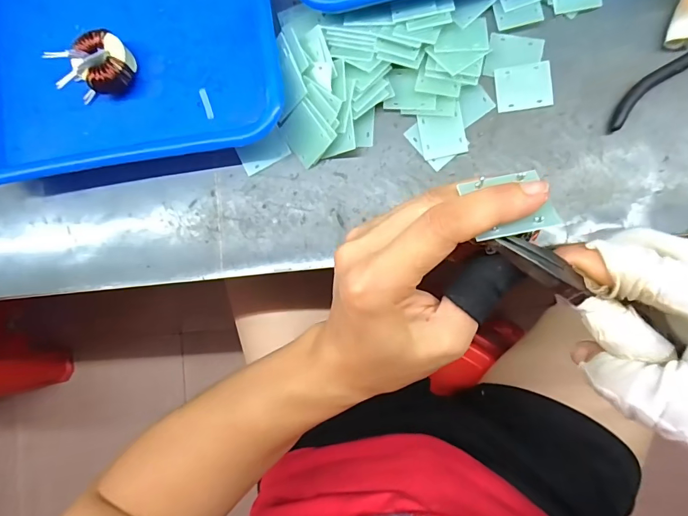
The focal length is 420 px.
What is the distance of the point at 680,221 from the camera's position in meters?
0.249

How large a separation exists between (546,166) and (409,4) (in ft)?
0.458

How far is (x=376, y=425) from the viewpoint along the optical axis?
41.7 centimetres

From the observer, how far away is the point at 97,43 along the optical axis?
30.0cm

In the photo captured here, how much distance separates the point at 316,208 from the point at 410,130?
0.083 metres

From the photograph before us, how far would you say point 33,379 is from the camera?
1103 millimetres

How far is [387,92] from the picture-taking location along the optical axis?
0.276 meters

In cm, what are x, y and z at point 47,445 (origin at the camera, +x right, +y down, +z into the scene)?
(-83.0, 52.8, 121.7)

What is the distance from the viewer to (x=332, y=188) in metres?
0.288

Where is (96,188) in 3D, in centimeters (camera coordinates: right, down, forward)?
(-18.3, -5.1, 32.0)

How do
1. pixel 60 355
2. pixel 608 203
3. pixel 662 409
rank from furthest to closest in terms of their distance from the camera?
1. pixel 60 355
2. pixel 608 203
3. pixel 662 409

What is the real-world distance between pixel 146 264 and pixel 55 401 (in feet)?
3.722

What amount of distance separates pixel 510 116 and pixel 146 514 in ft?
1.086

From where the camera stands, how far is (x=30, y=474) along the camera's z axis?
1.222m

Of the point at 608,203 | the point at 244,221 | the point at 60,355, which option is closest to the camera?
the point at 608,203

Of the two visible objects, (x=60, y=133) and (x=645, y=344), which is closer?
(x=645, y=344)

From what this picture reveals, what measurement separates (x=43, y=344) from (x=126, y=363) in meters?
0.266

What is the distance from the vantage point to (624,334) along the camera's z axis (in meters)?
0.168

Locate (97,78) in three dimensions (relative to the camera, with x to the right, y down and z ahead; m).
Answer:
(-0.169, -0.124, 0.297)

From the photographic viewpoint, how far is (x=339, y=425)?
415mm

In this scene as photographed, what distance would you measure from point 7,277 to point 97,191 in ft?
0.325

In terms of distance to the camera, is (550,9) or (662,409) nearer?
(662,409)

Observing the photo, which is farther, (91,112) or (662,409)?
(91,112)
